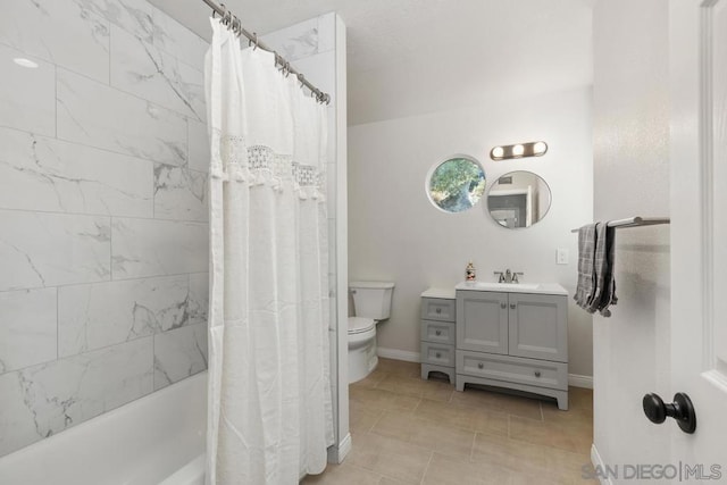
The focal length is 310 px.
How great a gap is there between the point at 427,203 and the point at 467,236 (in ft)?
1.62

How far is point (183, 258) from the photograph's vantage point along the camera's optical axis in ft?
5.78

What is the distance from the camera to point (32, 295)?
1190 millimetres

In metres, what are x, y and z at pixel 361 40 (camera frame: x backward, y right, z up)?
(-1.92, -0.01, 1.27)

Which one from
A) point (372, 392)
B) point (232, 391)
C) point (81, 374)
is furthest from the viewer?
point (372, 392)

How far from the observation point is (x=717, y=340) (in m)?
0.48

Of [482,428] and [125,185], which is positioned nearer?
[125,185]

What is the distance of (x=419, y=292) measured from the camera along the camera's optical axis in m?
3.04

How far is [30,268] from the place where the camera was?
119 cm

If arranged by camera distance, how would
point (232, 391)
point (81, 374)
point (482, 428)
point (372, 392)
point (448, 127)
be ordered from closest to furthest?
point (232, 391) → point (81, 374) → point (482, 428) → point (372, 392) → point (448, 127)

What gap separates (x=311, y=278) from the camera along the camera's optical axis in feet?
4.84

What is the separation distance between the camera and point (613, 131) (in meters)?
1.31

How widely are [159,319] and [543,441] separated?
229 centimetres

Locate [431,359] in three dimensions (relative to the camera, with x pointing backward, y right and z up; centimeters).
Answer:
(-263, 58, -101)

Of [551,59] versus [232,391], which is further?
[551,59]

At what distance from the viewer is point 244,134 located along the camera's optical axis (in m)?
1.12

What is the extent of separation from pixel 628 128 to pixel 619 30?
0.44m

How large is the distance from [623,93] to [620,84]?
48 mm

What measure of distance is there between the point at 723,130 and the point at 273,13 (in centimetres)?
191

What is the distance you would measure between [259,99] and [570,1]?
168 centimetres

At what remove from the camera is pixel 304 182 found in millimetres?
1458

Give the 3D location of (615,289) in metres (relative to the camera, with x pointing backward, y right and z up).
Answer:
(-1.15, 0.94, -0.17)

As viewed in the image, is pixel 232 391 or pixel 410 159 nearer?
pixel 232 391
